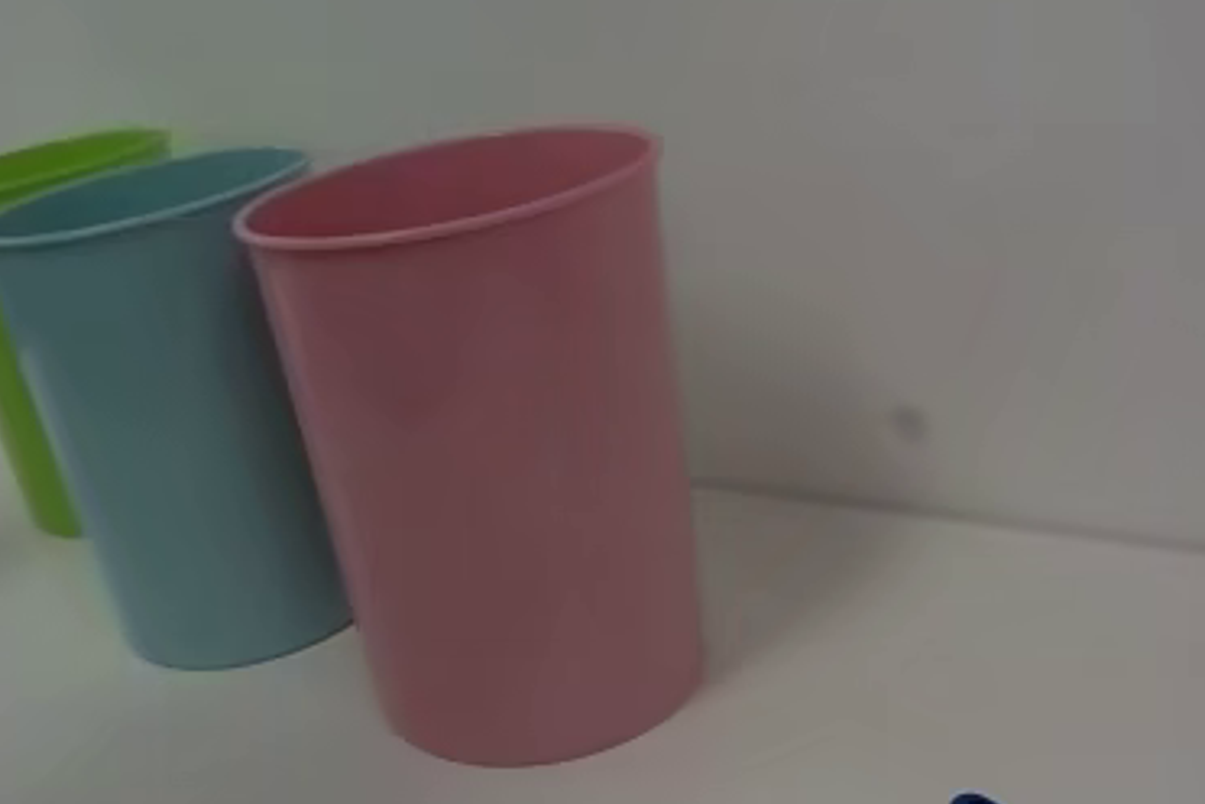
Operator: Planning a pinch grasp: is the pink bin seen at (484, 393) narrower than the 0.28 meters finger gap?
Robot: Yes
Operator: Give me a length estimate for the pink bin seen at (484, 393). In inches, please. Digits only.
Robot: 10.3
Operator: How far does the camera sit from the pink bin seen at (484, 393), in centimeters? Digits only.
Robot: 42.6
